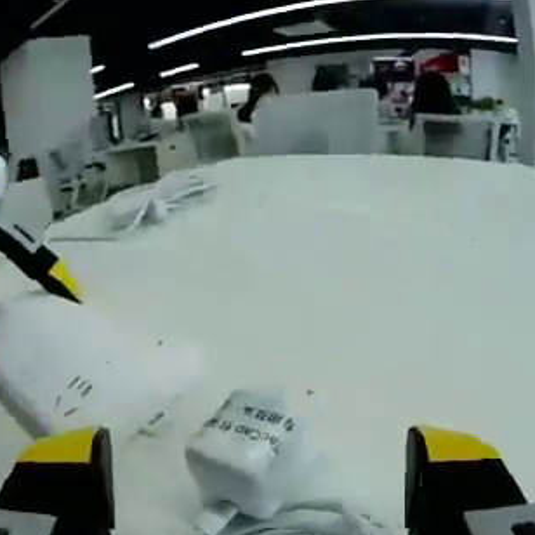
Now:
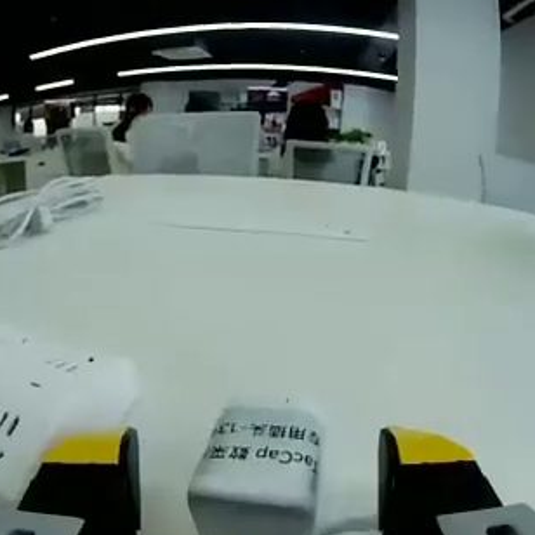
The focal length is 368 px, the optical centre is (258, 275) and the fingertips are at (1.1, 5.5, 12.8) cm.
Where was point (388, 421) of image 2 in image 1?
[427, 419]
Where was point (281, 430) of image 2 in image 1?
[264, 413]
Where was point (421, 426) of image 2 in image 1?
[456, 425]
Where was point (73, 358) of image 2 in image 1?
[148, 342]
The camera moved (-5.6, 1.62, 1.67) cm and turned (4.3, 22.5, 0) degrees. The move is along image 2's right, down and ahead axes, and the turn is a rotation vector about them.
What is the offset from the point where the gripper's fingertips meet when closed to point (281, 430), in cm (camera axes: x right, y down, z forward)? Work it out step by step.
Same point in image 1: (264, 413)
Lens distortion: small
Without the rotation = (264, 413) rotated by (-4.3, -22.5, 0) degrees = (110, 458)
Disparity in x = 110 − 281 = -171 px
Pixels from centre = 110 − 258 = -148 px
Depth = (focal length × move right − pixels from centre × move ahead) ÷ disparity = (368 × (-5.6) − (-148) × 1.67) ÷ (-171) = (-2060.8 − (-247.16)) ÷ (-171) = -1813.64 ÷ (-171) = 10.6 cm
Right of the camera ≈ 0.7 cm
Down from the camera ≈ 4.8 cm
Offset = (right, down, depth) − fingertips = (0.7, 4.8, 10.6) − (1.1, 5.5, 12.8) = (-0.4, -0.7, -2.2) cm
Between the fingers? yes
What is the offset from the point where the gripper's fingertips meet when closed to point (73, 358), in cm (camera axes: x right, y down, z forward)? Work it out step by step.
Same point in image 1: (148, 342)
Lens distortion: too large to triangulate
Depth by eye ≈ 14.7 cm
Right of the camera ≈ -8.3 cm
Down from the camera ≈ 3.7 cm
Offset = (right, down, depth) − fingertips = (-8.3, 3.7, 14.7) − (1.1, 5.5, 12.8) = (-9.4, -1.8, 1.9) cm
Between the fingers? no
